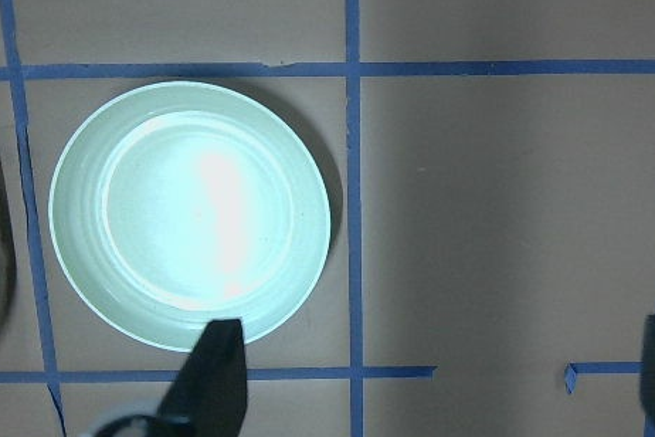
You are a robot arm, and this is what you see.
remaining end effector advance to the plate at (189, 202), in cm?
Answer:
32.2
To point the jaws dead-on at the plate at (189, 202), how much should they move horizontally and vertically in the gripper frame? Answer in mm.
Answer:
left 169 / down 50
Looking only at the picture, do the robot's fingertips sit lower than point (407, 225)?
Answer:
yes
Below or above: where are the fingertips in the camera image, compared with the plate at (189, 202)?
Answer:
below
